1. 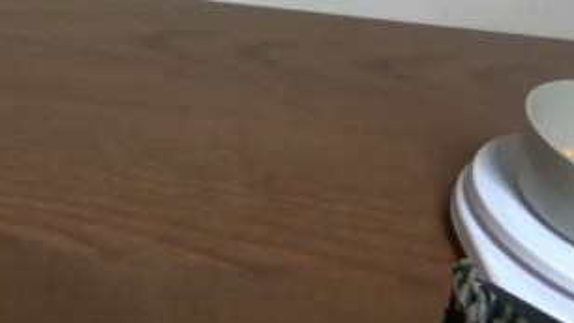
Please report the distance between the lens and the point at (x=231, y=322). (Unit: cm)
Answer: It's roughly 29.9cm from the lens.
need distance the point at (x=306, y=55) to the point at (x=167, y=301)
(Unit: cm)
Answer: That's roughly 29.8cm.
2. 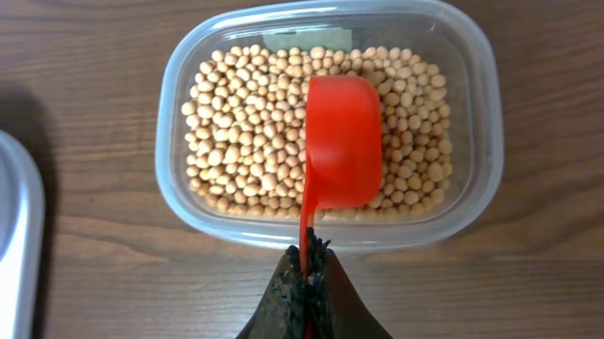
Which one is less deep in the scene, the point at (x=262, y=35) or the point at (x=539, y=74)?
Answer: I'd say the point at (x=262, y=35).
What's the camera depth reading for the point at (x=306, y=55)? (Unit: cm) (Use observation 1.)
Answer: It's about 53.8cm away.
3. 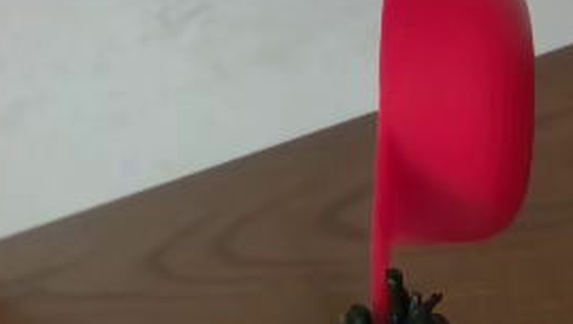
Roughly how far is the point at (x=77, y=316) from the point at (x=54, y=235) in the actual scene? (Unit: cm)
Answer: The distance is about 19.2cm.
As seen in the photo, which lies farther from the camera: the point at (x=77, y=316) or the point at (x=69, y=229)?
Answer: I'd go with the point at (x=69, y=229).
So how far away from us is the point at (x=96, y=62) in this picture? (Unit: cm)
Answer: Maybe 61.5cm.
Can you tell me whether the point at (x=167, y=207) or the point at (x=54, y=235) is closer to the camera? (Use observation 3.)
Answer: The point at (x=167, y=207) sits closer.
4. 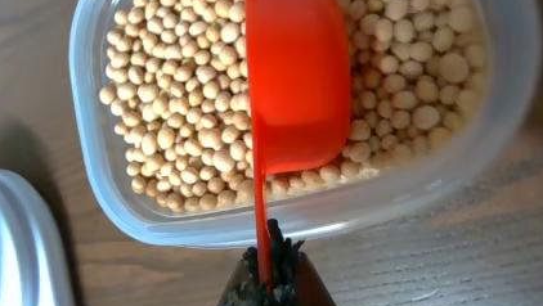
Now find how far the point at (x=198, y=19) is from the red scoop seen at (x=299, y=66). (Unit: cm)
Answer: That's roughly 6.4cm.
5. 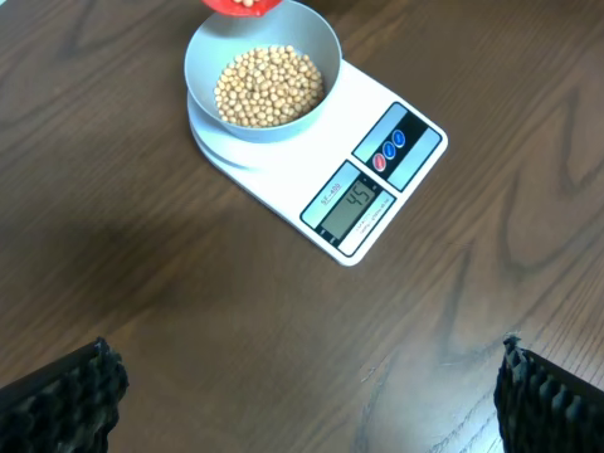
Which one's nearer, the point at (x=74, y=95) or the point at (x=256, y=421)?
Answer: Closer: the point at (x=256, y=421)
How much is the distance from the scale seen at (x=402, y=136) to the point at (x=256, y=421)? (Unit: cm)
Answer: Around 26.4cm.
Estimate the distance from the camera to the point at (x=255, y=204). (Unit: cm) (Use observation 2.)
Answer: Its depth is about 15.6cm.
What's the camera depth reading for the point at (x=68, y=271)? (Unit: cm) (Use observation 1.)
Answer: It's roughly 29.8cm from the lens.
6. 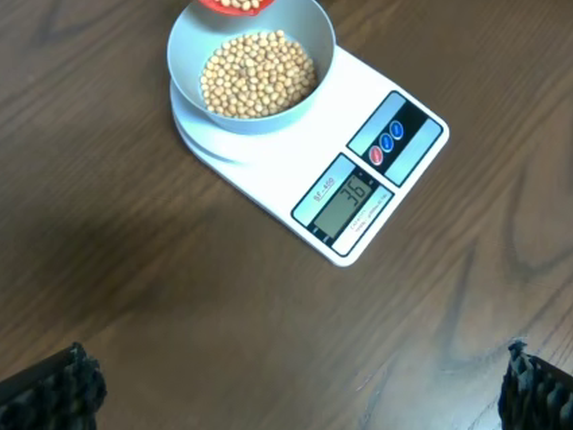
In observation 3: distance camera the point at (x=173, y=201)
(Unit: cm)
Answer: Roughly 67.9cm from the viewpoint.
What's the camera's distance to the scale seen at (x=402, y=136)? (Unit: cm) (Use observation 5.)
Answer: The depth is 35.8cm.
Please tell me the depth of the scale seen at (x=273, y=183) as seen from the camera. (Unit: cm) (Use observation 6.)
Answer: Approximately 34.4cm.
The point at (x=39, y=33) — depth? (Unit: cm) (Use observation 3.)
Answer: Maybe 61.1cm.
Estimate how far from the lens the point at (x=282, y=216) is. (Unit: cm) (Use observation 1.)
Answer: Roughly 36.5cm from the viewpoint.
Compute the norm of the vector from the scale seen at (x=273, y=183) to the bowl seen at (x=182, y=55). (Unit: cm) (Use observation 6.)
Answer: ~11.6cm
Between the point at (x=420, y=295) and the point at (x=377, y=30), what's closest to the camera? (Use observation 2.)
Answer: It's the point at (x=377, y=30).
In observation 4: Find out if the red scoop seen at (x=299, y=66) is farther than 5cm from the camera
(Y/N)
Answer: Y
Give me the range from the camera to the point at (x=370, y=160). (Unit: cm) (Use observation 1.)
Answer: I'd say 43.0cm.
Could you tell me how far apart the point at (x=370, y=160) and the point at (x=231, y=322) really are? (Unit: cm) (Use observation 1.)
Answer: The distance is about 17.3cm.
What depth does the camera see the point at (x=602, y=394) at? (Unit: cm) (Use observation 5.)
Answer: The camera is 7.1cm from the point at (x=602, y=394).
